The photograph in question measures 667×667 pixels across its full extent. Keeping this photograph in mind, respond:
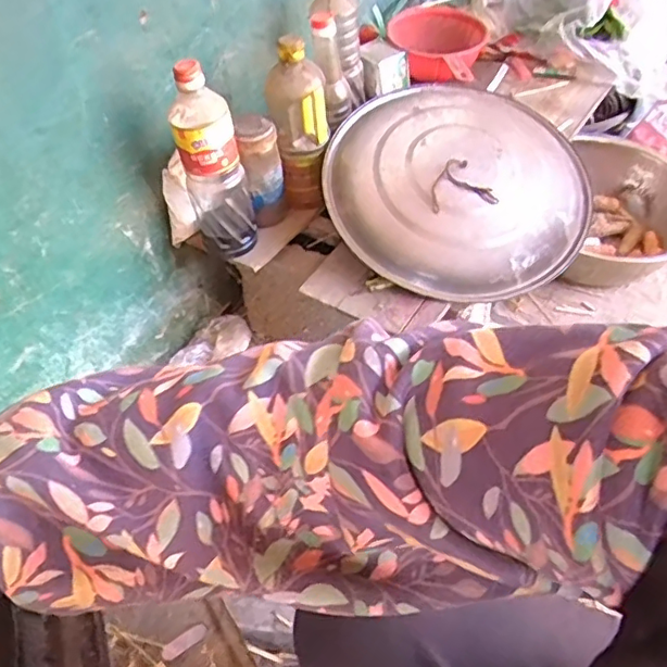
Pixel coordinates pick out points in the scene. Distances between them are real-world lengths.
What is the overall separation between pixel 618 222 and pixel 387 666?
1.034 metres

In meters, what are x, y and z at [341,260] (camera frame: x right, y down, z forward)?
(0.011, -0.102, 0.850)

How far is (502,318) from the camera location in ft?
3.487

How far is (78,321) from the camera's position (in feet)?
2.779

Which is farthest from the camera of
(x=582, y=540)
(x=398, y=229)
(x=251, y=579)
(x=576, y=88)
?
(x=576, y=88)

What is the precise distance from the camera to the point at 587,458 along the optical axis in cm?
17.9

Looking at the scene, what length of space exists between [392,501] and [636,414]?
0.289 feet

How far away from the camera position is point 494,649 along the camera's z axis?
0.356 m

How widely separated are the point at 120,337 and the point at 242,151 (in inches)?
13.21

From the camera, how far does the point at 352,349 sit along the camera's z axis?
0.251 m

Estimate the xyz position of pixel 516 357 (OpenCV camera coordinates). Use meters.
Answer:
(0.066, 0.009, 0.222)

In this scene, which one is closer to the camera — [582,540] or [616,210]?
[582,540]

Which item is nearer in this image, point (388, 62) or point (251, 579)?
point (251, 579)

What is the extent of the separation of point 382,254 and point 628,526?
662mm

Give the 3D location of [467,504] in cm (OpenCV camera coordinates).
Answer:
(4.7, 6.0, 21.2)

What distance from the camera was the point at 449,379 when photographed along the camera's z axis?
0.227 metres

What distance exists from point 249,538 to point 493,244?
628 mm

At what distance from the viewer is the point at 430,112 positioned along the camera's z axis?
87.7 cm

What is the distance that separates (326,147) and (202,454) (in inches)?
28.01

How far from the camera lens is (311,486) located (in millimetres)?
263

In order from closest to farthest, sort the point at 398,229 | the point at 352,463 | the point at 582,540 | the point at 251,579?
the point at 582,540
the point at 352,463
the point at 251,579
the point at 398,229

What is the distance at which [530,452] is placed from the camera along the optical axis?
194 mm
